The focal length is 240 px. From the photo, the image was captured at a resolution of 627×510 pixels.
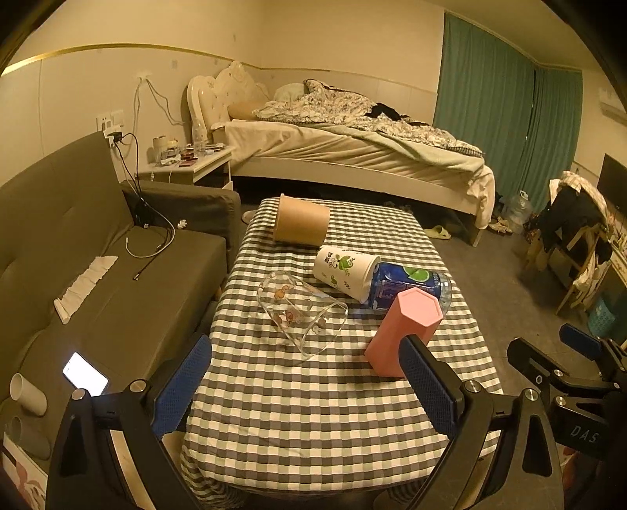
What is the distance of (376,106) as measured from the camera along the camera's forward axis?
1.571 m

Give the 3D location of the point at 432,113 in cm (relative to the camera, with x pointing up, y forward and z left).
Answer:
(185.3, 213.0, -152.1)

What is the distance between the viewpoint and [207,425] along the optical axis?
19.2 cm

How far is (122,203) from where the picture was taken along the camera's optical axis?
2.486 ft

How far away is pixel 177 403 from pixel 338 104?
81.16 inches

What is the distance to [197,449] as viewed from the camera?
0.169 meters

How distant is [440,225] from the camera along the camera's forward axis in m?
1.610

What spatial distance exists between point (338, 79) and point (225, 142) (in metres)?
1.782

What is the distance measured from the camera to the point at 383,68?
191.2 centimetres

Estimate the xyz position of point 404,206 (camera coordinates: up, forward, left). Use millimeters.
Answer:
(446, 1583, -715)

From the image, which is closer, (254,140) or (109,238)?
(109,238)

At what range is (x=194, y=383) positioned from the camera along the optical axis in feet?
0.273

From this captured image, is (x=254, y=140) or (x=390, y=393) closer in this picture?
(x=390, y=393)

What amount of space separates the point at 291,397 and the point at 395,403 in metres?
0.115

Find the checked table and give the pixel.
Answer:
(314, 412)

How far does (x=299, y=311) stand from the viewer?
32.2 centimetres

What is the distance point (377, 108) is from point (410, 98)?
105.0 centimetres

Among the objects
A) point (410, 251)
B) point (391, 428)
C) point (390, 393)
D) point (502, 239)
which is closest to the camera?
point (391, 428)
